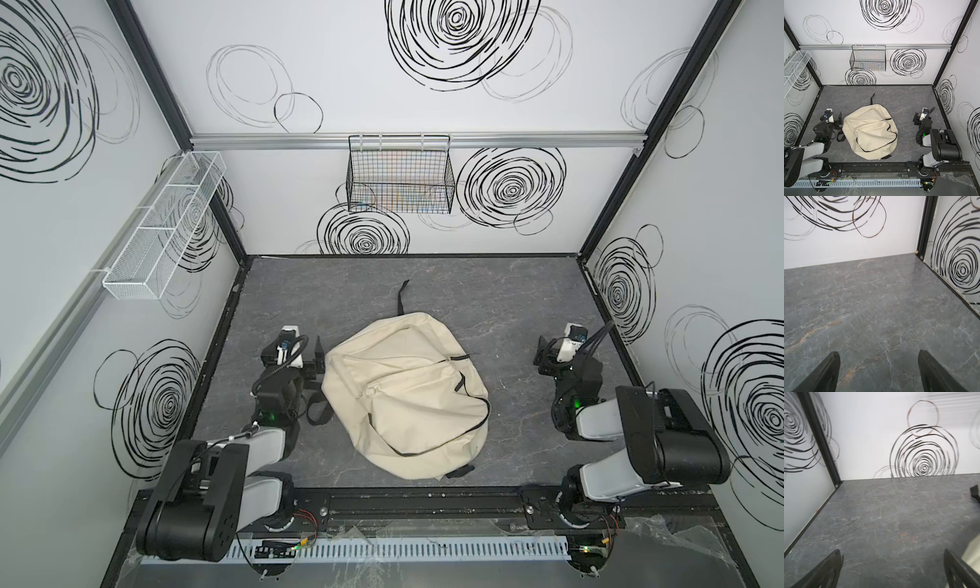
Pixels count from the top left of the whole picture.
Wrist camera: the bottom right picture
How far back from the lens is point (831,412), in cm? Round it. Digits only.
46
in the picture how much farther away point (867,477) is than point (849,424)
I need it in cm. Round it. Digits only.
10
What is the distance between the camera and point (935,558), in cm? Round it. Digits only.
21
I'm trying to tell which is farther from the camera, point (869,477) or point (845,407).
point (869,477)
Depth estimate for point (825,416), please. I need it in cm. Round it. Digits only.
47
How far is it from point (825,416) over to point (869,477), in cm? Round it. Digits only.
29
